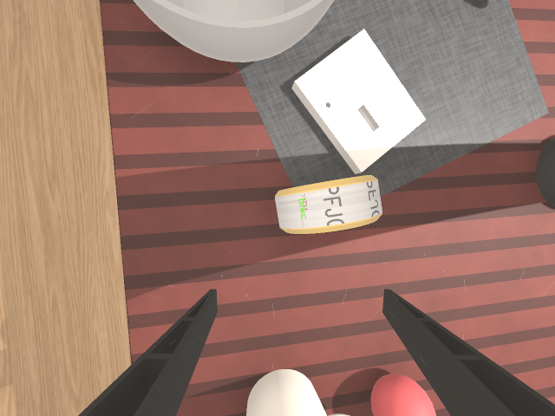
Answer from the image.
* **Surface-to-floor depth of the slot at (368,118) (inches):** 0.3 inches
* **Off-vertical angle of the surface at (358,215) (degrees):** 81 deg
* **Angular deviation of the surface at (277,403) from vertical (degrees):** 3 deg
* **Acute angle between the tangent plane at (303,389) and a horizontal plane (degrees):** 86 deg
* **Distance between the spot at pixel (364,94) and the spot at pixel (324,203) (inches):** 5.6 inches
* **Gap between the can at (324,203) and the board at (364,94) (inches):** 0.7 inches
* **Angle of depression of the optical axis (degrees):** 82 deg
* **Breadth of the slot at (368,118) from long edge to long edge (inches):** 0.3 inches
